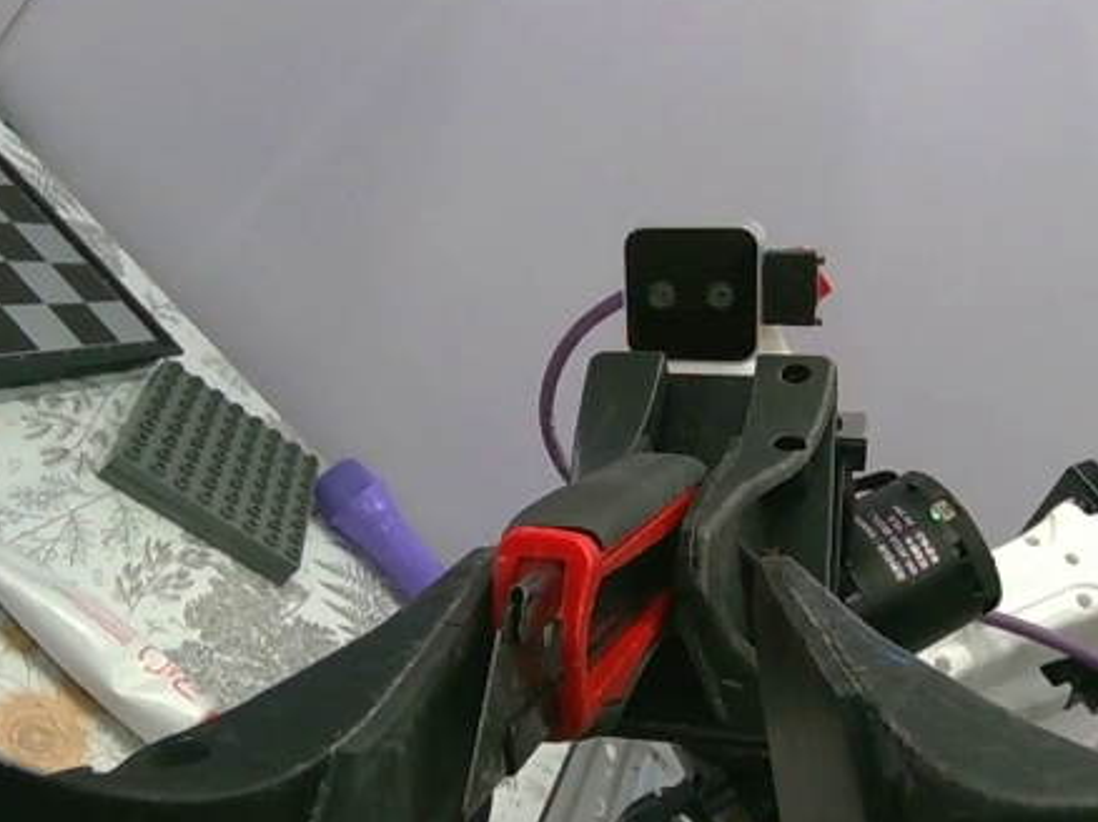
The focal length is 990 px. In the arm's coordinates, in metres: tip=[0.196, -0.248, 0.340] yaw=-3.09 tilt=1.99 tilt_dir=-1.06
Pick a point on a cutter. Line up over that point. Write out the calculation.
Cutter: pixel (580, 600)
Where the gripper would land: (633, 573)
Error right in the picture ≈ -0.011 m
Error up in the picture ≈ -0.032 m
Picture right, in the arm's axes = (cos(yaw), sin(yaw)) = (cos(-3.09), sin(-3.09)) = (-0.999, -0.052)
Picture up, in the arm's axes = (-sin(yaw), cos(yaw)) = (0.052, -0.999)
Move = error right · picture right + error up · picture up = -0.011 · (-0.999, -0.052) + (-0.032) · (0.052, -0.999) = (0.009, 0.033) m
New position = tip + move = (0.196, -0.248) + (0.009, 0.033) = (0.205, -0.215) m
Distance to move = √(0.009² + 0.033²) = 0.034 m
Lined up to begin with (within 0.02 m)? 0.034 ≥ 0.02, so no
